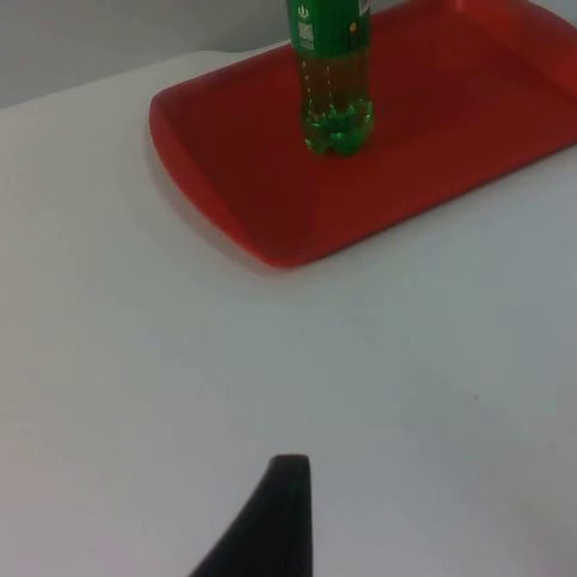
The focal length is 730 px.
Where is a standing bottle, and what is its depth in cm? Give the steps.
Position in the image: (334, 84)
Endpoints: (299, 78), (368, 76)
Size in pixels = √((368 - 299)² + (78 - 76)²) = 69 px
Physical size ≈ 5.4 cm
Distance = focal length · physical size / size in pixels = 730 · 5.4 / 69 = 57.1 cm
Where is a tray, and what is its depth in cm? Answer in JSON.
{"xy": [482, 108], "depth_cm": 64.9}
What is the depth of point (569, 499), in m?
0.417
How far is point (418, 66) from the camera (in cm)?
69.6
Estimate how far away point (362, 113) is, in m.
0.600
